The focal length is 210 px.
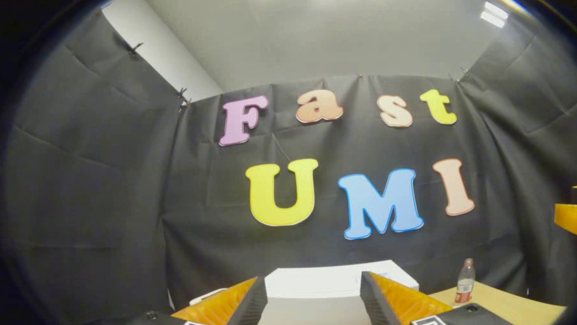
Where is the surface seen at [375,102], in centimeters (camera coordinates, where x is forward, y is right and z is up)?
(105.4, 48.6, 40.2)

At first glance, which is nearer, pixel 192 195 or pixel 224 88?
pixel 192 195

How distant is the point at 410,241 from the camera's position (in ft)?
2.343

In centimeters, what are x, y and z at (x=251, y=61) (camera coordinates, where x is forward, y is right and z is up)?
(257.2, -54.3, 162.8)

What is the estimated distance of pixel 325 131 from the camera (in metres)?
1.041

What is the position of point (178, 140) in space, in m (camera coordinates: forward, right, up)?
(1.185, -0.707, 0.177)

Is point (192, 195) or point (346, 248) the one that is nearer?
point (346, 248)

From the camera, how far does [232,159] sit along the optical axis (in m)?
1.091

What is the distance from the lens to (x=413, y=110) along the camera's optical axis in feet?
3.281

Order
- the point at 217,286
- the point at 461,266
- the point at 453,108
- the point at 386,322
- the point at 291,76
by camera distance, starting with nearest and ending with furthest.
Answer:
1. the point at 386,322
2. the point at 461,266
3. the point at 217,286
4. the point at 453,108
5. the point at 291,76

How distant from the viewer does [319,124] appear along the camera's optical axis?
107.3cm

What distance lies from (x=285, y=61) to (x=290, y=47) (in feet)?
0.868

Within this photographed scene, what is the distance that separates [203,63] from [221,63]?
0.300m

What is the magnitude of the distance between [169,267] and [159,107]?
1083 mm

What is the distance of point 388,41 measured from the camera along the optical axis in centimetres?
185.4

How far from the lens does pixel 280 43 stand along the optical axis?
2.252m

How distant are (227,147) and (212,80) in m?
2.340

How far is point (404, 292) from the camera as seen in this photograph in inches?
3.33

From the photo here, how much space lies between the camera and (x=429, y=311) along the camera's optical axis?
57 mm

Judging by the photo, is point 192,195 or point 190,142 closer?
point 192,195

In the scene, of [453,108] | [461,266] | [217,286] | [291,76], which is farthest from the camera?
[291,76]

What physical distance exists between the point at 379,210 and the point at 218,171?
0.840m

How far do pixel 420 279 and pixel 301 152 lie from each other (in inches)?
35.45
